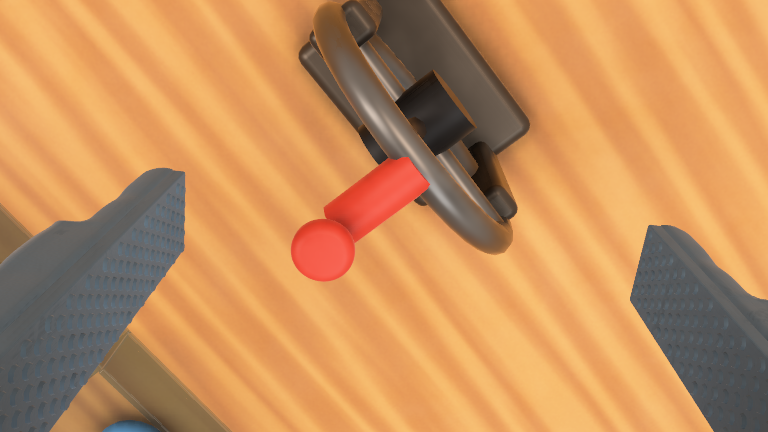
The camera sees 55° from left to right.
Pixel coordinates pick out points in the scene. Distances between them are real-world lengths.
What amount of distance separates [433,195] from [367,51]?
2.90 inches

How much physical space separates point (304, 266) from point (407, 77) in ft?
0.415

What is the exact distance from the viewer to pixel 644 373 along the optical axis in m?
0.413

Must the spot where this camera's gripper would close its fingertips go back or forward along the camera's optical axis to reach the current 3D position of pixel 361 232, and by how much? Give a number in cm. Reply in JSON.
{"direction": "forward", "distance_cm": 2.7}

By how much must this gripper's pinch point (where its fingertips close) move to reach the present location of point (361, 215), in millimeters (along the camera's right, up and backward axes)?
(-15, 6, -23)

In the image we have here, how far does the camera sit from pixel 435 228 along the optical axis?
38.6 centimetres

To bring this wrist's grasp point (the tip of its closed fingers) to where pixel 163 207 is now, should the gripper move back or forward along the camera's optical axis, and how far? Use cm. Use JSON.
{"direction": "back", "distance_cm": 2.3}

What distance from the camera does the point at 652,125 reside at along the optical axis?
0.364 meters

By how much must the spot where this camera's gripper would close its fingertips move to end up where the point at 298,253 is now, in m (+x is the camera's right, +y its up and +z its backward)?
(-0.034, -0.006, -0.017)

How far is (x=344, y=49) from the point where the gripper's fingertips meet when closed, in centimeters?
6.8

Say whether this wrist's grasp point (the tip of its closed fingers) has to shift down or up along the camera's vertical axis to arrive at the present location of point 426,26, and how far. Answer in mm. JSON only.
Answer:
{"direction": "up", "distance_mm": 93}

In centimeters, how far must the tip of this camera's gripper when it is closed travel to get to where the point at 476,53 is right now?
16.1

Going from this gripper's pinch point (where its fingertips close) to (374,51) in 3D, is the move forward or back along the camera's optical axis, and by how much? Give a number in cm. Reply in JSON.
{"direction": "forward", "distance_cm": 6.9}

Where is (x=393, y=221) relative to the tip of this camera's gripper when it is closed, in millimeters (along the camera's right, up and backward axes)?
(-3, 3, -178)

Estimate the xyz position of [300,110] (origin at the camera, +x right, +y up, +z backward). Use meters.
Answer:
(-0.042, 0.053, -0.367)

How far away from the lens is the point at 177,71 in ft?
1.188

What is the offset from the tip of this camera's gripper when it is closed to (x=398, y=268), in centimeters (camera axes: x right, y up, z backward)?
(0.0, -2.2, -18.7)

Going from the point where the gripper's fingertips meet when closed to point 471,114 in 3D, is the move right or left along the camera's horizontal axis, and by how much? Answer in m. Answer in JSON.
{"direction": "right", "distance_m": 0.034}

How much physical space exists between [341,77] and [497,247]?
0.265 feet

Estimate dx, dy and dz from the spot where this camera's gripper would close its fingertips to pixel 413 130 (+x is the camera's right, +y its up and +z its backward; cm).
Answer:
(0.1, 3.3, -2.0)
